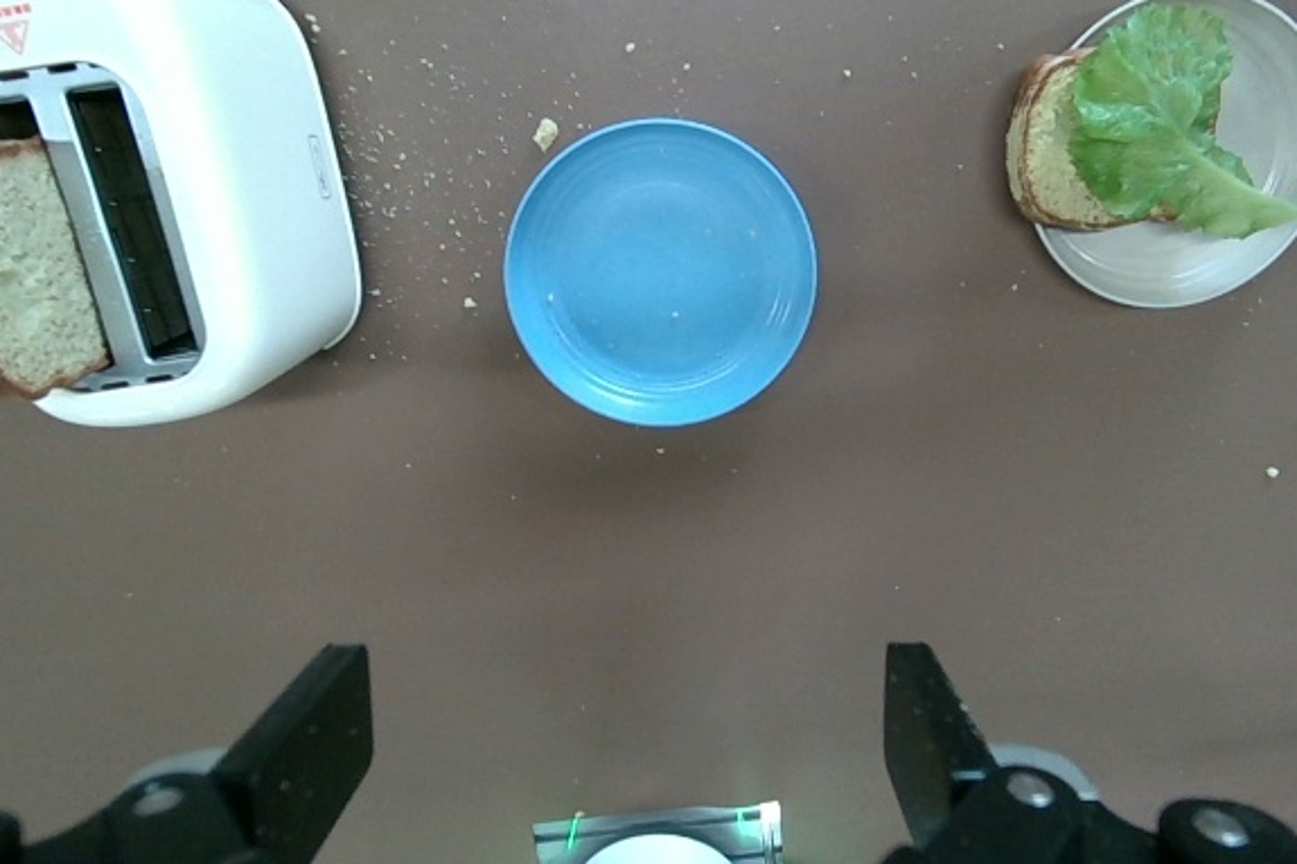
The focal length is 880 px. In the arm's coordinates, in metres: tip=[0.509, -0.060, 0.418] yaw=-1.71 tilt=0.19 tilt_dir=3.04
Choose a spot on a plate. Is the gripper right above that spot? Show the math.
Plate: at (662, 271)
Where the gripper would land: (663, 251)
Gap right in the image ~ -0.001 m
Gap up in the image ~ -0.013 m
Image right, in the arm's axes = (cos(yaw), sin(yaw)) = (cos(-1.71), sin(-1.71)) = (-0.139, -0.990)
Image up, in the arm's axes = (-sin(yaw), cos(yaw)) = (0.990, -0.139)
Move = gap right * image right + gap up * image up = -0.001 * (-0.139, -0.990) + (-0.013) * (0.990, -0.139) = (-0.013, 0.003) m
Target = tip + move = (0.509, -0.060) + (-0.013, 0.003) = (0.496, -0.057) m
Distance to move = sqrt((-0.013)**2 + 0.003**2) = 0.013 m
Lined up (within 0.02 m)? 0.013 < 0.02, so yes
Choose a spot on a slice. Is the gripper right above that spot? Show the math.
Slice: at (30, 328)
Where the gripper would land: (663, 251)
Gap right in the image ~ -0.272 m
Gap up in the image ~ 0.010 m (measured in the arm's xy plane; from this camera angle, the point appears below the landing spot)
Image right, in the arm's axes = (cos(yaw), sin(yaw)) = (cos(-1.71), sin(-1.71)) = (-0.139, -0.990)
Image up, in the arm's axes = (-sin(yaw), cos(yaw)) = (0.990, -0.139)
Move = gap right * image right + gap up * image up = -0.272 * (-0.139, -0.990) + 0.010 * (0.990, -0.139) = (0.048, 0.268) m
Target = tip + move = (0.509, -0.060) + (0.048, 0.268) = (0.557, 0.208) m
Distance to move = sqrt(0.048**2 + 0.268**2) = 0.272 m
Lined up (within 0.02 m)? 0.272 >= 0.02, so no
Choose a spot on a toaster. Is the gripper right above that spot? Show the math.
Toaster: at (165, 80)
Where the gripper would land: (663, 251)
Gap right in the image ~ -0.219 m
Gap up in the image ~ 0.113 m
Image right, in the arm's axes = (cos(yaw), sin(yaw)) = (cos(-1.71), sin(-1.71)) = (-0.139, -0.990)
Image up, in the arm's axes = (-sin(yaw), cos(yaw)) = (0.990, -0.139)
Move = gap right * image right + gap up * image up = -0.219 * (-0.139, -0.990) + 0.113 * (0.990, -0.139) = (0.142, 0.201) m
Target = tip + move = (0.509, -0.060) + (0.142, 0.201) = (0.651, 0.141) m
Distance to move = sqrt(0.142**2 + 0.201**2) = 0.246 m
Lined up (within 0.02 m)? 0.246 >= 0.02, so no
